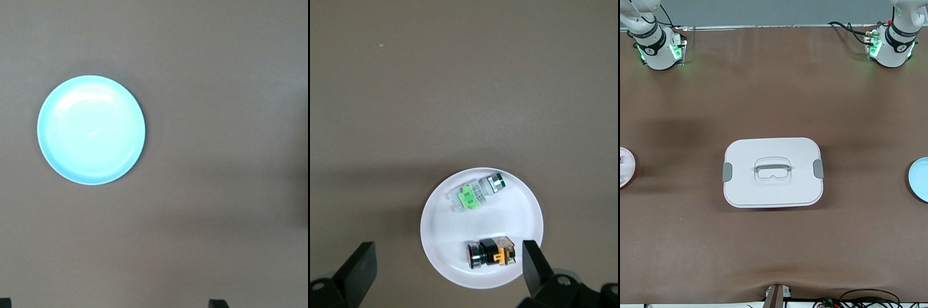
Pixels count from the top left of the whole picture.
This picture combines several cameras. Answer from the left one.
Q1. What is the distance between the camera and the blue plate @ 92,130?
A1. 0.58 m

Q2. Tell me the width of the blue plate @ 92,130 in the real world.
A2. 0.19 m

